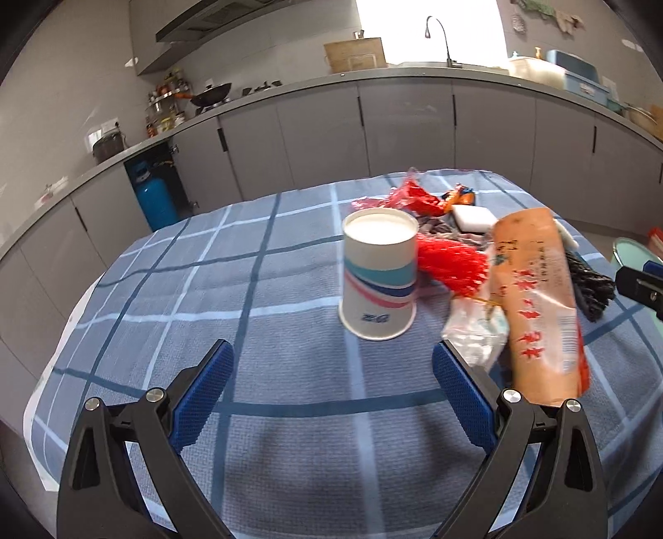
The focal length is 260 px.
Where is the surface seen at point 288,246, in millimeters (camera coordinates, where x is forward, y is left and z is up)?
(333, 58, 34)

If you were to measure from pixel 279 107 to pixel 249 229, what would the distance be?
1039mm

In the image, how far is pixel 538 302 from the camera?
138 millimetres

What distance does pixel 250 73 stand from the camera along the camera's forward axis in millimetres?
1416

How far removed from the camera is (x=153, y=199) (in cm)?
136.4

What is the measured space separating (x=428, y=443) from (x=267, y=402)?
0.119m

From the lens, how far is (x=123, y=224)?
1090 mm

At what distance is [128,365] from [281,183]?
4.366ft

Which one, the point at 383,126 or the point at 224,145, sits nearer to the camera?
the point at 383,126

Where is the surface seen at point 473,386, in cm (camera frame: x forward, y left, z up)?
(7.5, -5.0, -4.0)

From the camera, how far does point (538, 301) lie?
138mm

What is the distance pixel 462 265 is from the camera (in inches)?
6.72

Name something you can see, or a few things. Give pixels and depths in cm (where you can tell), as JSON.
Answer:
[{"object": "crumpled clear plastic bag", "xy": [477, 332]}, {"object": "tabletop", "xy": [265, 315], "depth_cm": 24.4}, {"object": "long orange snack wrapper", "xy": [539, 307], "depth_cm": 13.6}, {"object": "upside-down paper cup", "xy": [379, 274], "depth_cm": 16.7}]

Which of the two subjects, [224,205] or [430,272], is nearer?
[430,272]

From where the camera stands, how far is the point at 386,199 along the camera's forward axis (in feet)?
1.080

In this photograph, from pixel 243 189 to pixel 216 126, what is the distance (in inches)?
17.52

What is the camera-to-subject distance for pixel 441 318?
0.206 m

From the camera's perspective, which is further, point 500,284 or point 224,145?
point 224,145
